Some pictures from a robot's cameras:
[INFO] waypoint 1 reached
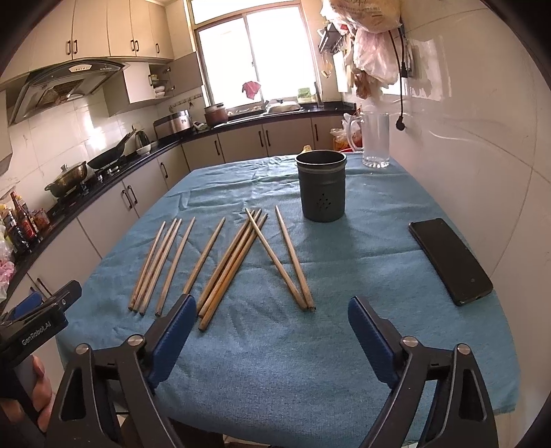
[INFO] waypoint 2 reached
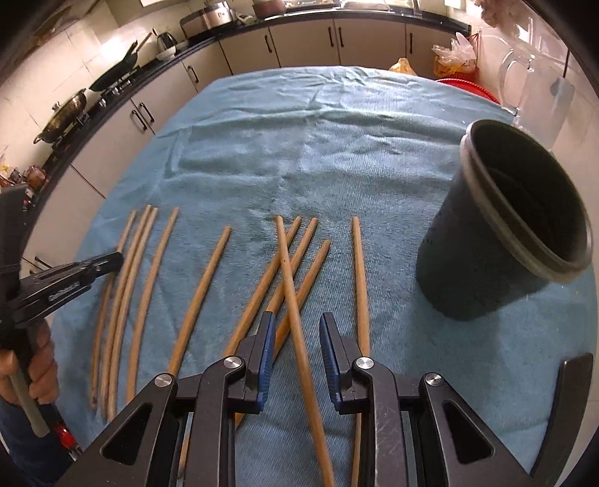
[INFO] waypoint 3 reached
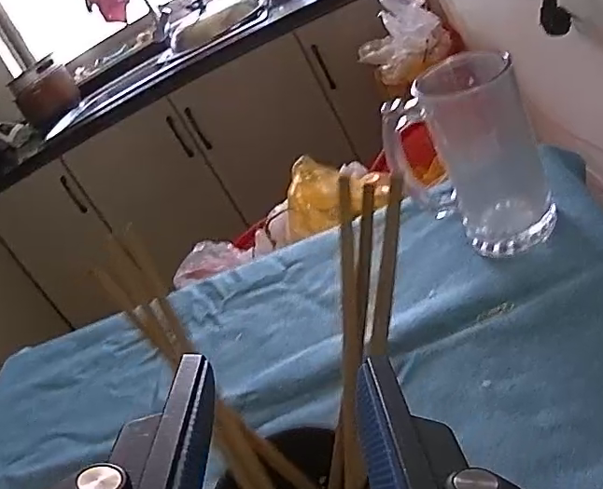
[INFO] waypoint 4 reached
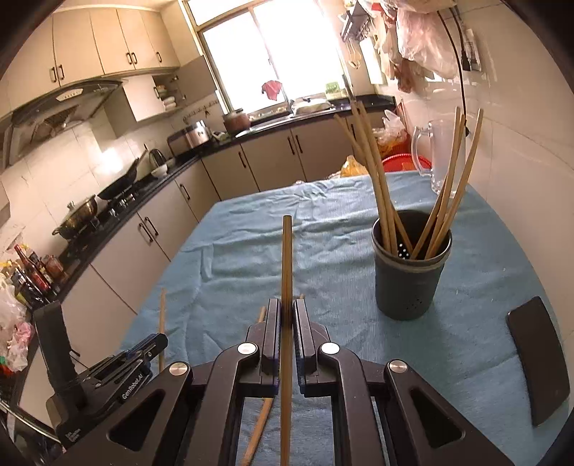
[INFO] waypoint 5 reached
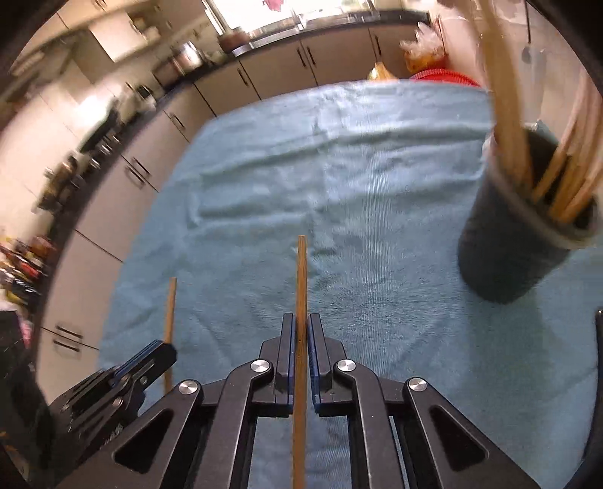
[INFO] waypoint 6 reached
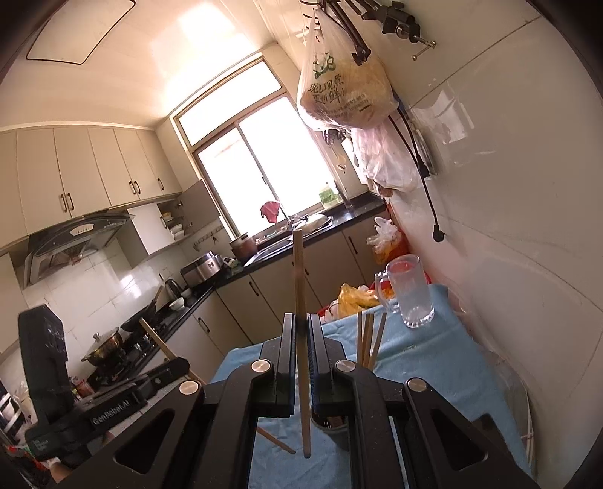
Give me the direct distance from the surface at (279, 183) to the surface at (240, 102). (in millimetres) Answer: 962 millimeters
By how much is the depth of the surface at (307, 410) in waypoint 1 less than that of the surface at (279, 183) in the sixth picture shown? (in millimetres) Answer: 1927 millimeters
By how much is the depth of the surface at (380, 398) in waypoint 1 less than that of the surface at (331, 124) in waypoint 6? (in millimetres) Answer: 413 millimeters
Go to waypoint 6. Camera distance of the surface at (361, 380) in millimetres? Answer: 69 millimeters
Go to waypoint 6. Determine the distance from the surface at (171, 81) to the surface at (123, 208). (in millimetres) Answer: 1217 millimeters
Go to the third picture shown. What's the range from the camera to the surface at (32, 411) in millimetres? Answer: 564 millimeters
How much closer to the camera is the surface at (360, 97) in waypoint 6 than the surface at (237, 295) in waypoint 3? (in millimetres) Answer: 174 millimeters
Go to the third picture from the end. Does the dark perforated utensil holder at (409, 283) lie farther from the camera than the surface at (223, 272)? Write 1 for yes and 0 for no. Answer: 0
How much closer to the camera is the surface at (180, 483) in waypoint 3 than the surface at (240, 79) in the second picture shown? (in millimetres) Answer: 272 millimeters
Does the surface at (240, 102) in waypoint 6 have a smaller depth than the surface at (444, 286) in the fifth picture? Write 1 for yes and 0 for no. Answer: 0
